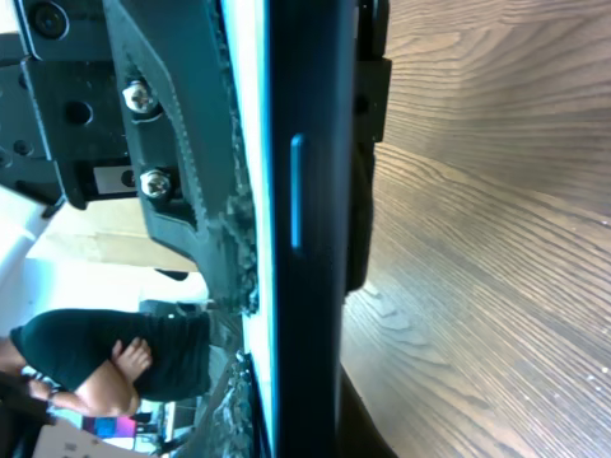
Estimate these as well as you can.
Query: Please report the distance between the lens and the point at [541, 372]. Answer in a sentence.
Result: From the look of it, the point at [541, 372] is 11.0 inches from the camera.
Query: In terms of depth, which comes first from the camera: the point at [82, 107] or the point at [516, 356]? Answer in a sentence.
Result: Out of the point at [82, 107] and the point at [516, 356], closest to the camera is the point at [82, 107].
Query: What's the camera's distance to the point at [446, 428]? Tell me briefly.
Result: The point at [446, 428] is at a depth of 14.0 inches.
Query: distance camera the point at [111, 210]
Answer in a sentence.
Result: Looking through the camera, the point at [111, 210] is about 32.8 inches away.
